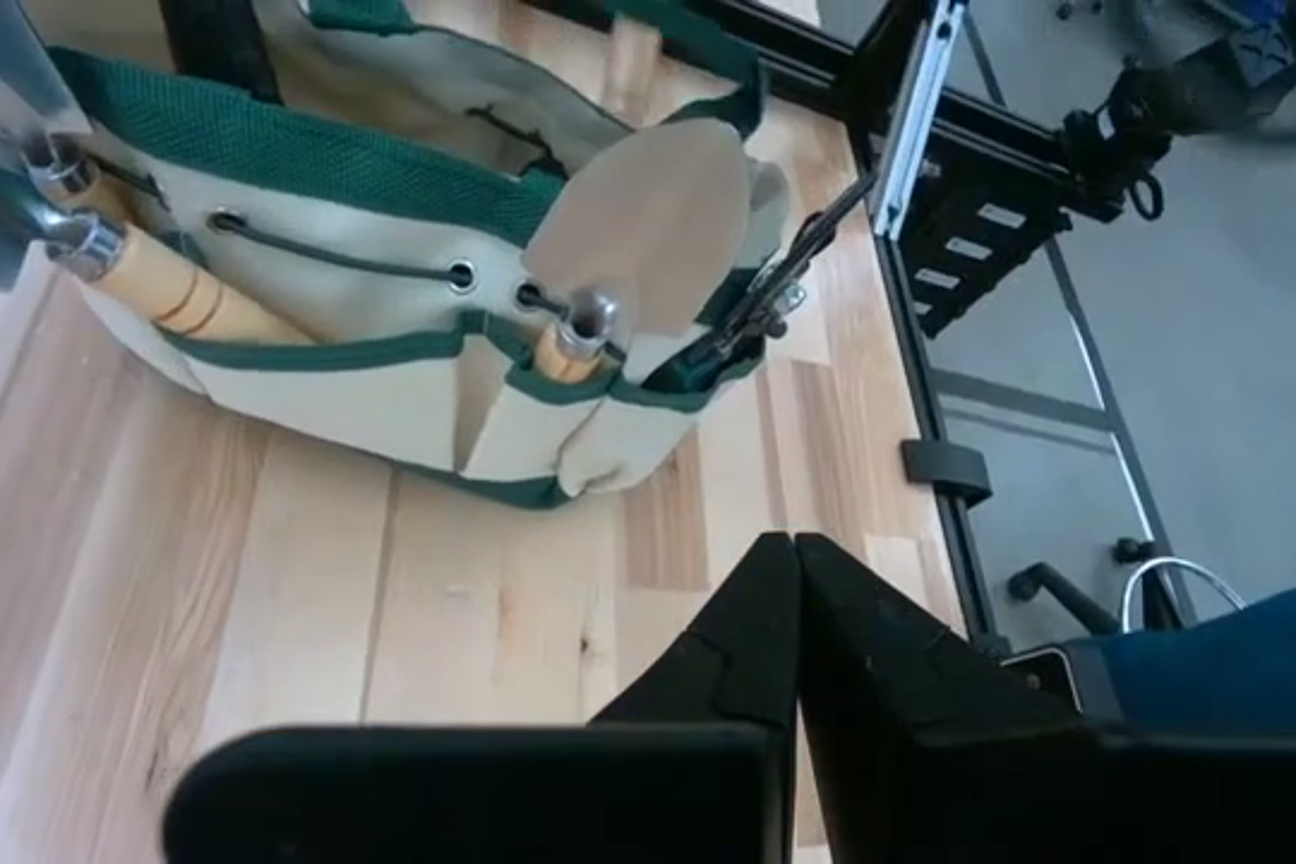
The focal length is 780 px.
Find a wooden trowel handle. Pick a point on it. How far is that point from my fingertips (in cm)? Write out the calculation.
Where the fingertips would meet: at (797, 576), depth ≈ 11.0 cm
Wooden trowel handle: at (174, 291), depth ≈ 19.3 cm
Ahead = object depth − fingertip depth = 19.3 − 11.0 = 8.3 cm
Right of the fingertips ≈ -14.8 cm
Down from the fingertips ≈ -5.6 cm
Straight-line distance = √(ahead² + right² + down²) = √(8.3² + (-14.8)² + (-5.6)²) = 17.9 cm
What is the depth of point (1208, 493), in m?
2.06
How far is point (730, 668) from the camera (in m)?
0.07
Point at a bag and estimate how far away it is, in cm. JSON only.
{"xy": [361, 200], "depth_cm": 20.8}
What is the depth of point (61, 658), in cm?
24.2
